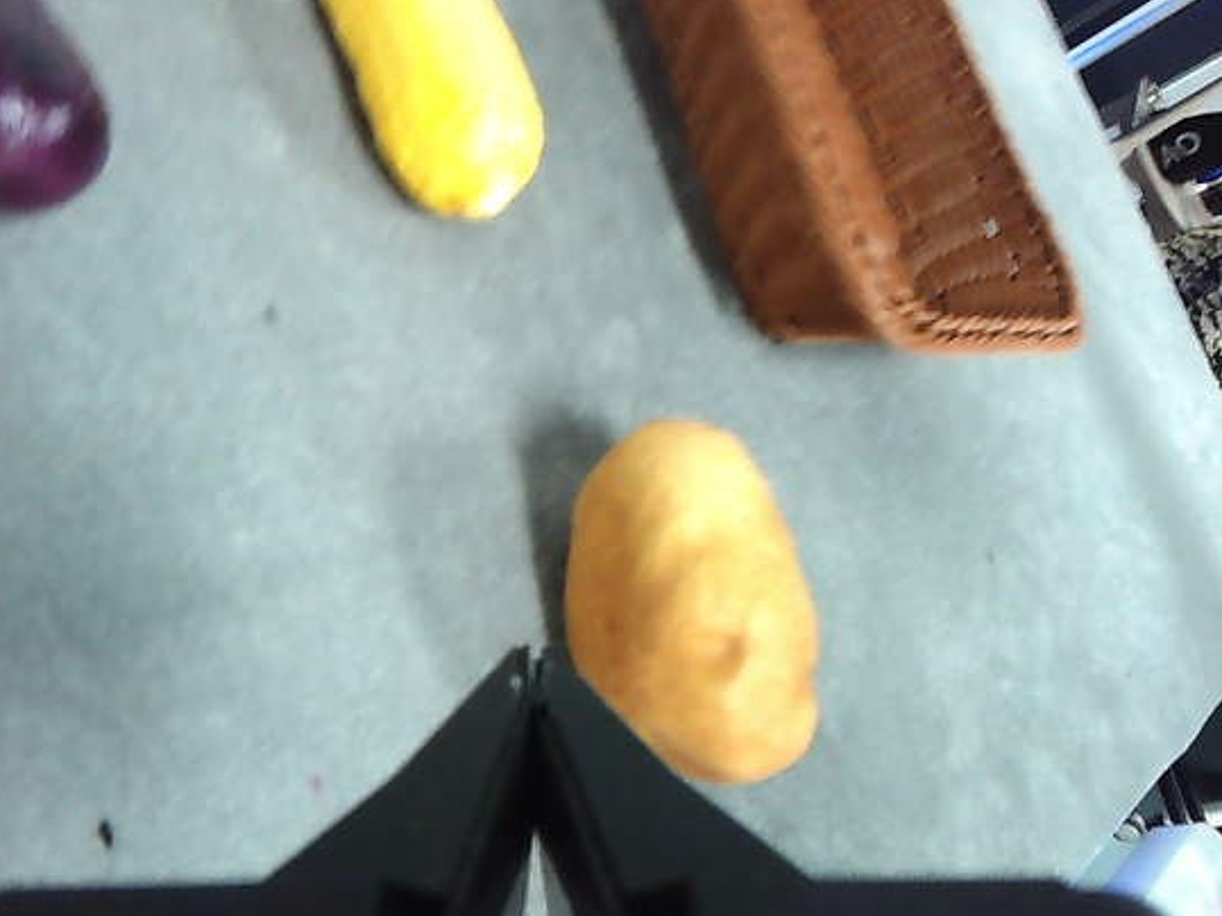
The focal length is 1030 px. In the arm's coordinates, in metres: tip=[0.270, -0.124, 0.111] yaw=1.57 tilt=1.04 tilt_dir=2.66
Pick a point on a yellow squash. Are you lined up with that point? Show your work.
Yellow squash: pixel (420, 64)
Where the gripper would land if lowered straight down: (219, 812)
Gap right in the image ≈ 0.012 m
Gap up in the image ≈ 0.188 m
Image right, in the arm's axes = (cos(yaw), sin(yaw)) = (cos(1.57), sin(1.57)) = (0.001, 1.000)
Image up, in the arm's axes = (-sin(yaw), cos(yaw)) = (-1.000, 0.001)
Move = gap right × image right + gap up × image up = 0.012 × (0.001, 1.000) + 0.188 × (-1.000, 0.001) = (-0.188, 0.012) m
Target = tip + move = (0.270, -0.124) + (-0.188, 0.012) = (0.082, -0.112) m
Distance to move = √((-0.188)² + 0.012²) = 0.188 m
Lined up (within 0.02 m)? 0.188 ≥ 0.02, so no
